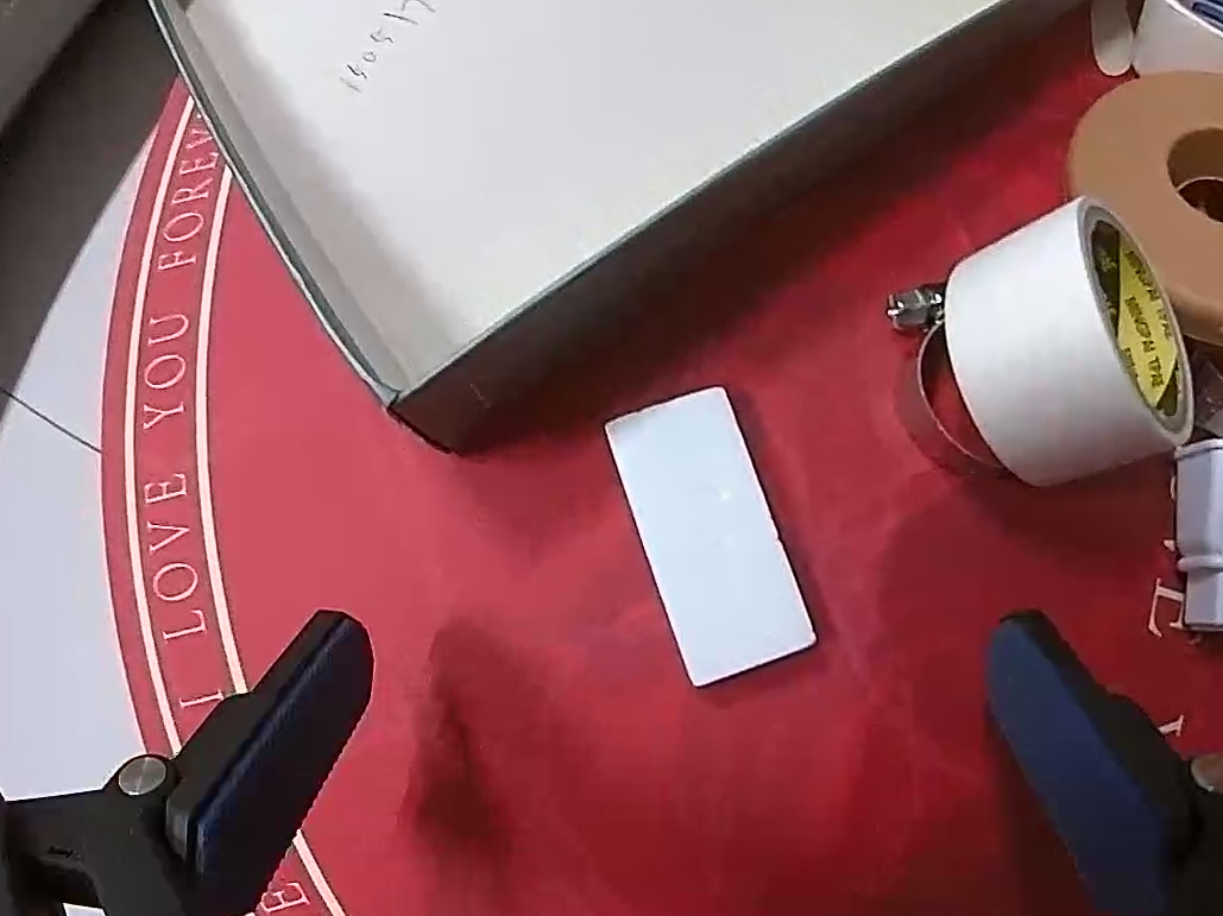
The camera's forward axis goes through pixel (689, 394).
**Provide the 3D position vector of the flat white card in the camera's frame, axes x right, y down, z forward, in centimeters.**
(0.6, 2.2, 12.7)

